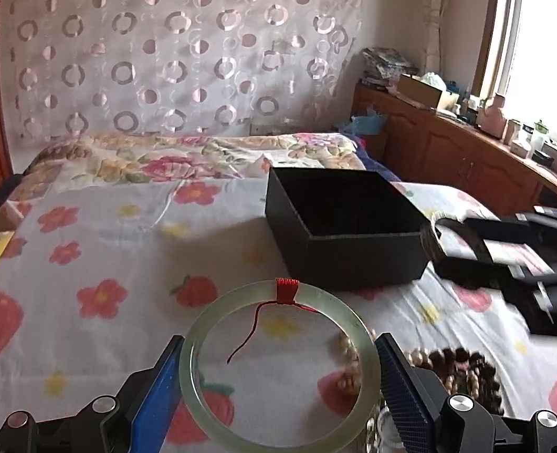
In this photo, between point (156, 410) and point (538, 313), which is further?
point (538, 313)

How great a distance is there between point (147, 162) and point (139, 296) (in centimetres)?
97.9

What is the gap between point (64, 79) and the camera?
1488 mm

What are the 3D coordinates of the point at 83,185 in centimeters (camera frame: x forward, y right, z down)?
(86.9, -60.3, -14.1)

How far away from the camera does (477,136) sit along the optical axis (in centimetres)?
130.7

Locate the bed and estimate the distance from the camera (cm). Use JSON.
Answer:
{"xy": [100, 319], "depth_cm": 20.5}

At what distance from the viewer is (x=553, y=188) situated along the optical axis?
0.954 meters

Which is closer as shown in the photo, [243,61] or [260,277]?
[260,277]

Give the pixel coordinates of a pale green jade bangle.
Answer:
[189, 356]

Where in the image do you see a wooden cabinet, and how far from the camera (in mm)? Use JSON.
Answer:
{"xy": [466, 151], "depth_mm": 1376}

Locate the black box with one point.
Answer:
(344,227)

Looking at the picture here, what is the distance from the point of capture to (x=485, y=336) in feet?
0.758

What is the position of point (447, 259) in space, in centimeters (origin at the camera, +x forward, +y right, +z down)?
(15.8, 9.2, 1.6)

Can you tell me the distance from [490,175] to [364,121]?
0.840 m

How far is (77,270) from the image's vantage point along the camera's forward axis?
24.3cm

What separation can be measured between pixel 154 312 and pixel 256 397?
0.099 m

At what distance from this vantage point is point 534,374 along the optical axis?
194 millimetres

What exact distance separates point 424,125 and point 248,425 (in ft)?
6.008

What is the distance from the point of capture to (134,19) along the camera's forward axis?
1464 mm

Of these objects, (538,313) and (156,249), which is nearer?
(538,313)

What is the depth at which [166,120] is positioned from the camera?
6.212ft
